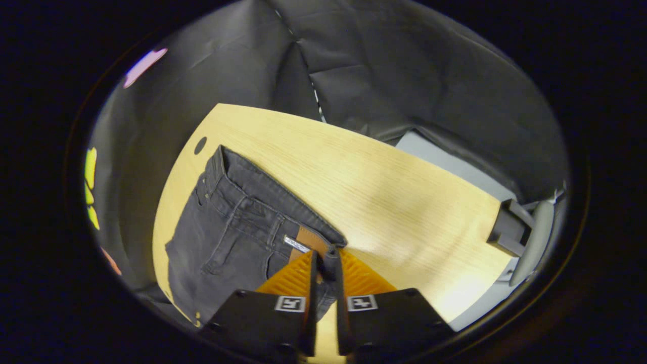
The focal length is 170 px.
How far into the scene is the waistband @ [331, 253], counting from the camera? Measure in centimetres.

Roughly 13.2 cm.

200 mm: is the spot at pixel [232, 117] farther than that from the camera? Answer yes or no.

yes

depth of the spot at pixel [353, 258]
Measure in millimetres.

121 mm.

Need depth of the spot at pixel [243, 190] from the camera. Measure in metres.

0.183 m.

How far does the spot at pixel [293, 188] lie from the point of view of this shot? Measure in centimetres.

Close to 18.4 cm.

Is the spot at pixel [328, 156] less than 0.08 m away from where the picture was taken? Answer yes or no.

no

